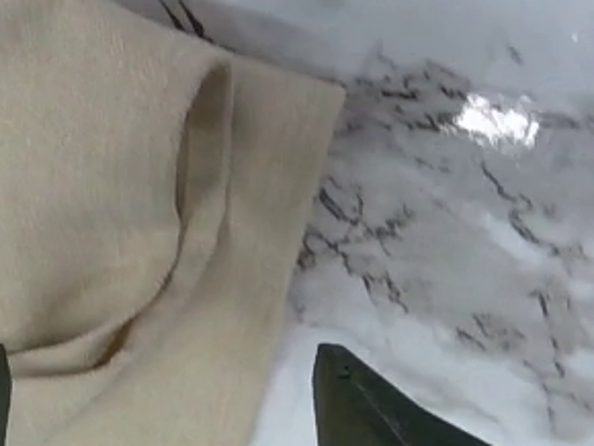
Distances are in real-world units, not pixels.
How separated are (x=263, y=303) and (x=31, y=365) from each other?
0.217ft

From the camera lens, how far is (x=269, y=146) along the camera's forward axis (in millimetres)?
183

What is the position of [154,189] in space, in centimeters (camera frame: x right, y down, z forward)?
(-3.2, -0.8, 17.8)

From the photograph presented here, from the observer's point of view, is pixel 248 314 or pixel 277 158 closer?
pixel 277 158

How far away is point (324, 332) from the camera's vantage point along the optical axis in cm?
21.1

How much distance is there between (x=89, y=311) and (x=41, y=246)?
0.070 ft

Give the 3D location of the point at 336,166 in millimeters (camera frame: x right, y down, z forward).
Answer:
(9, -13, 185)

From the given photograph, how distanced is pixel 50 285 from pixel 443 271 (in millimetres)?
102

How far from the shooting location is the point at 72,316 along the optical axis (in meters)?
0.211

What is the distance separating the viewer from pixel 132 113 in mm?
166

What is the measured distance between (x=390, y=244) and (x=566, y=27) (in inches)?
2.38

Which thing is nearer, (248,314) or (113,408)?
(248,314)

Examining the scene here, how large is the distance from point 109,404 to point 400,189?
0.366 ft

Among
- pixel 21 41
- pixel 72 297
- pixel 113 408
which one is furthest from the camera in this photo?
pixel 113 408

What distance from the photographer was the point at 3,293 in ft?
0.707

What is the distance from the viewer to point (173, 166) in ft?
0.562

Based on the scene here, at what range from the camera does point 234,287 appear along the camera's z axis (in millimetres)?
206

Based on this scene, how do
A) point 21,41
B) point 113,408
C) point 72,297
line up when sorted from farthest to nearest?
point 113,408 > point 72,297 > point 21,41

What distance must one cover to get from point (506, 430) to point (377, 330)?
0.157 ft

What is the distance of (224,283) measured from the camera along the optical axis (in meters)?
0.206

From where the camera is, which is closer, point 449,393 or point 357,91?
point 357,91

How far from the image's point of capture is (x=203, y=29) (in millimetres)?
171

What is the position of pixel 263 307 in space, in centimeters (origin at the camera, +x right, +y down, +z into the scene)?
(-0.9, 2.2, 20.9)
